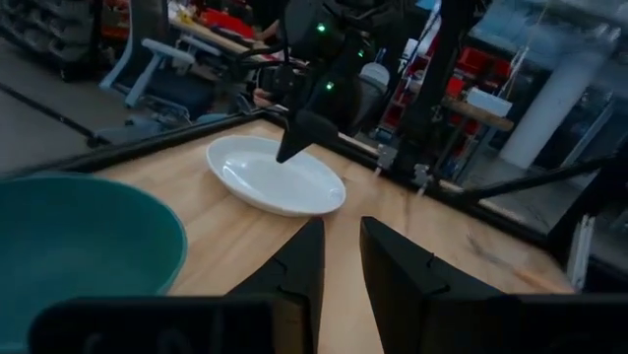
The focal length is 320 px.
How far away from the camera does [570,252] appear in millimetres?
652

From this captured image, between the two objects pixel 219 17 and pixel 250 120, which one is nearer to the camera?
pixel 250 120

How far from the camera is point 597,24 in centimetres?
426.8

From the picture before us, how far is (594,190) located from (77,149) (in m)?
2.42

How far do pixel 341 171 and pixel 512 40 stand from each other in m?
5.15

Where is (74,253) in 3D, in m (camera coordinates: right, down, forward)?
(-0.197, 0.063, 0.259)

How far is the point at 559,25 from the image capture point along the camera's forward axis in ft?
14.38

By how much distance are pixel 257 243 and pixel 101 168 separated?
214 mm

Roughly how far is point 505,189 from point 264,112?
0.59 m

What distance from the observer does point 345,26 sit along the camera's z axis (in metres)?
0.40

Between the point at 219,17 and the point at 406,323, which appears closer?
the point at 406,323

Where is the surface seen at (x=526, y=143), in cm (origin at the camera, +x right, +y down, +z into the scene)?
(330.1, -52.1, 490.0)

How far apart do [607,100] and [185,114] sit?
559.3cm

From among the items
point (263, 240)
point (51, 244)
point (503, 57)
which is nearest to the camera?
point (51, 244)

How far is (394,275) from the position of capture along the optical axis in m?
0.07

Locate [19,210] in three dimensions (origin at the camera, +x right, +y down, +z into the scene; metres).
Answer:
(-0.216, 0.025, 0.232)

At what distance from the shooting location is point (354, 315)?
33.3 centimetres

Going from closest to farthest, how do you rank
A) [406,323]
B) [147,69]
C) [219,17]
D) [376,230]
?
[406,323] < [376,230] < [147,69] < [219,17]

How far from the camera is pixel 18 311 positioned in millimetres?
219

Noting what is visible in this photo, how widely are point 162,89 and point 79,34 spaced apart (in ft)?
5.43

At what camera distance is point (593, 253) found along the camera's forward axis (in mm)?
711

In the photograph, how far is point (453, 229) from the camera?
0.63 metres

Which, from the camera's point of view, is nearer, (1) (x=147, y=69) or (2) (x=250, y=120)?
(2) (x=250, y=120)
